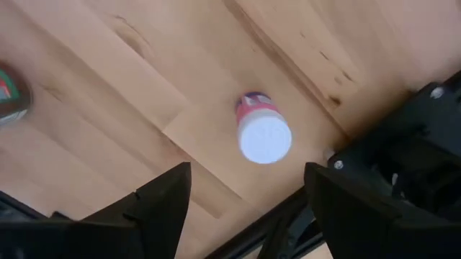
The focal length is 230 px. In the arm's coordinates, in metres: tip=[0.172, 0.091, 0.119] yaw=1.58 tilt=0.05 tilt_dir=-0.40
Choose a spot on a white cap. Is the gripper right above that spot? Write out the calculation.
White cap: at (264, 132)
Where the gripper would land: (244, 120)
Offset right in the picture ≈ 0.014 m
Offset up in the picture ≈ -0.006 m
Picture right, in the arm's axes = (cos(yaw), sin(yaw)) = (cos(1.58), sin(1.58)) = (-0.009, 1.000)
Picture up, in the arm's axes = (-sin(yaw), cos(yaw)) = (-1.000, -0.009)
Move = offset right × picture right + offset up × picture up = 0.014 × (-0.009, 1.000) + (-0.006) × (-1.000, -0.009) = (0.006, 0.014) m
New position = tip + move = (0.172, 0.091) + (0.006, 0.014) = (0.178, 0.105) m
Length of the move = √(0.006² + 0.014²) = 0.015 m
Lined up (within 0.02 m)? 0.015 < 0.02, so yes
